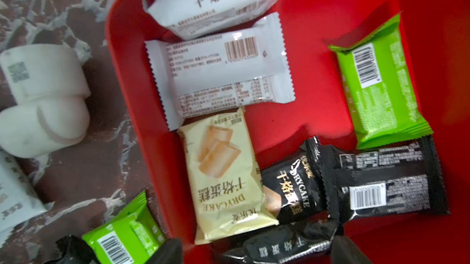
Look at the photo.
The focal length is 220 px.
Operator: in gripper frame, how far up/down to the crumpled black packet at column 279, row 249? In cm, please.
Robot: Move the gripper 3.9 cm down.
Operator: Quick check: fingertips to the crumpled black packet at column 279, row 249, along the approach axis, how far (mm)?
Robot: 25 mm from the fingertips.
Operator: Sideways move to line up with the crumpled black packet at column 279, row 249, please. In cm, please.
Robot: I'd say 1.5 cm to the right.
